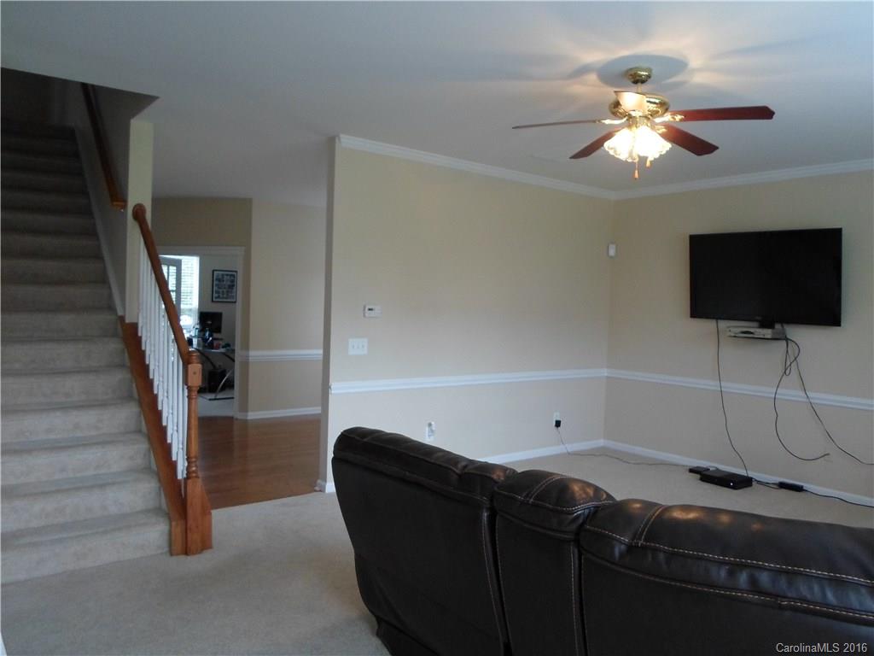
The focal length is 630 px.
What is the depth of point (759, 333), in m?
5.377
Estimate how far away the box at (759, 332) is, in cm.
542.0
